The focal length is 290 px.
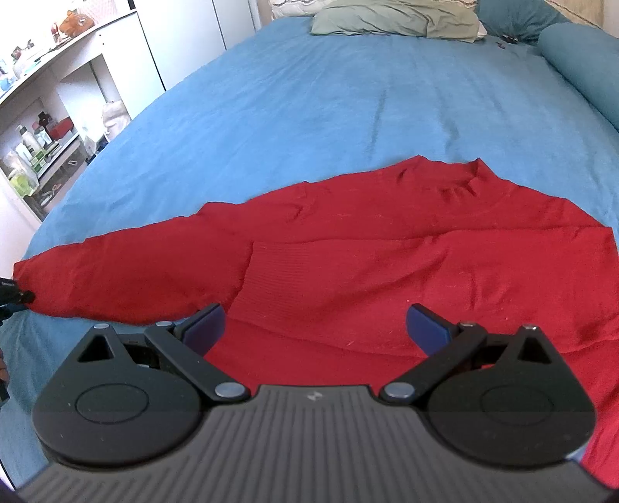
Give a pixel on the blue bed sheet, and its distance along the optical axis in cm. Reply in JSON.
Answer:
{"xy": [309, 96], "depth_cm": 47.4}

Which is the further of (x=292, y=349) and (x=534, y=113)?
(x=534, y=113)

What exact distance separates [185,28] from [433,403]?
1.24m

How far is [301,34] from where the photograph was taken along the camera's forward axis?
2.779 ft

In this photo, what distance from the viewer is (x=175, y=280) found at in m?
0.25

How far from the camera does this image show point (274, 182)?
327 millimetres

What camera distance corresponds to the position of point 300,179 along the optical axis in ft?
1.06

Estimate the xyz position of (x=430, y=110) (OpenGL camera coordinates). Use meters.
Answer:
(0.184, 0.216, -0.403)

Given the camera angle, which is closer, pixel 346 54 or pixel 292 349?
pixel 292 349

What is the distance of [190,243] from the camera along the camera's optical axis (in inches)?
10.96

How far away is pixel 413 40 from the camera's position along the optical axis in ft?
2.35

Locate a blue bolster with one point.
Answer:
(580,58)

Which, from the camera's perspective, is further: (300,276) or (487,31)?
(487,31)

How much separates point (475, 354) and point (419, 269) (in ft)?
0.53

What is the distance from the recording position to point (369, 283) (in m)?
0.23

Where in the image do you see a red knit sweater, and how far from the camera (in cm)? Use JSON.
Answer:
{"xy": [387, 240], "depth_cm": 25.2}

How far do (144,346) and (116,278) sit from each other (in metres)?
0.25

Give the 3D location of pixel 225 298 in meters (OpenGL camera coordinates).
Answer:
(-0.077, -0.046, -0.234)

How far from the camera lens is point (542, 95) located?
0.43 meters

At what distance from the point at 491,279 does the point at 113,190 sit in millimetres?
507
